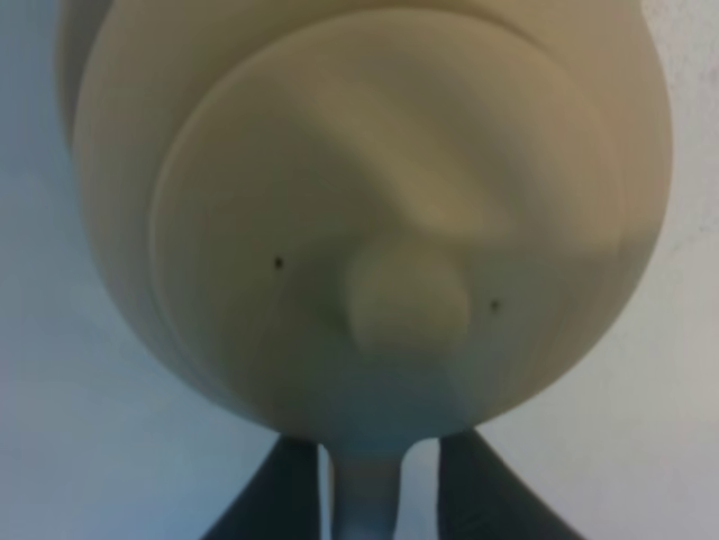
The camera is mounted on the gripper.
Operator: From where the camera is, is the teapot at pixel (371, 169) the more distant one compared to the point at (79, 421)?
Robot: No
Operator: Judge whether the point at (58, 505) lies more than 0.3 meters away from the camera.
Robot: No
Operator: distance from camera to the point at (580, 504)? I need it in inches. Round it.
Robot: About 9 inches
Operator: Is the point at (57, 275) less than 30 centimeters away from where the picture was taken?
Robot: Yes
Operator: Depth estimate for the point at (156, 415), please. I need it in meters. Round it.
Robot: About 0.20 meters
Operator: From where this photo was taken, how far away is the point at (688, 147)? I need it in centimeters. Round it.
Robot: About 16 centimeters
